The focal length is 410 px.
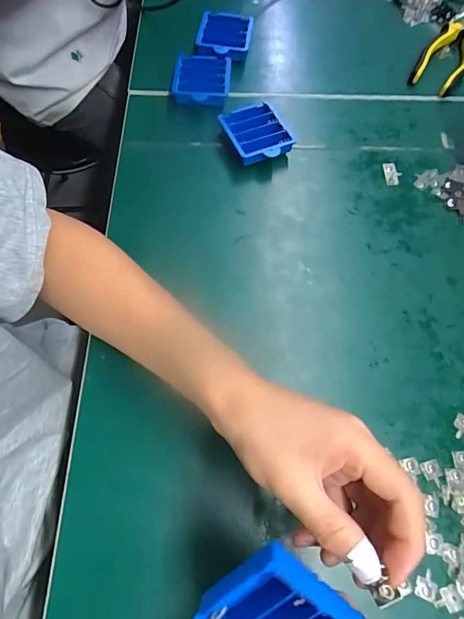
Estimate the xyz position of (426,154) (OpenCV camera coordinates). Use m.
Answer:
(0.212, -0.173, 0.466)

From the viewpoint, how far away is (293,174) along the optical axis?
449 mm

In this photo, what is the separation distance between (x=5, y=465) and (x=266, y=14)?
0.632 m

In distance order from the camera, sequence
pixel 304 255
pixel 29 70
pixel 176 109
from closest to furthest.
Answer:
pixel 304 255
pixel 176 109
pixel 29 70

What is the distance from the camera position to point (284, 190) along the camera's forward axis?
1.444ft

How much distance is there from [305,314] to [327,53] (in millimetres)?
370

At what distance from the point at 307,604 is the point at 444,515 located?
0.177m

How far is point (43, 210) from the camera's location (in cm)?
32.3

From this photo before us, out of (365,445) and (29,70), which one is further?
(29,70)

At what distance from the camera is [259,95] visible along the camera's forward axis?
0.480m

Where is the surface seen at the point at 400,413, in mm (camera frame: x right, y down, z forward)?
(137, 84, 360)

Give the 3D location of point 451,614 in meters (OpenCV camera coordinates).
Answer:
(0.149, 0.210, 0.315)

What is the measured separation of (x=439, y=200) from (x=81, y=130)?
2.155 feet

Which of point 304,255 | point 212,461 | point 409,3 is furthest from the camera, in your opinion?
point 409,3

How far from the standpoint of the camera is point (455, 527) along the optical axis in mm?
335

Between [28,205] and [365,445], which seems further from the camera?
[28,205]

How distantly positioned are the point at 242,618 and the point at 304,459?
8.4 centimetres

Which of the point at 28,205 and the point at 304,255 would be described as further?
the point at 304,255

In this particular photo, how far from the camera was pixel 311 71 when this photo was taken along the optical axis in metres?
0.509

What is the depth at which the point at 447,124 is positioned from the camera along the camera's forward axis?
0.484 metres

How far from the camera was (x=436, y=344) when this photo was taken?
1.269ft

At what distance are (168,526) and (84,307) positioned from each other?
7.46 inches

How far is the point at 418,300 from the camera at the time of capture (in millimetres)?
400
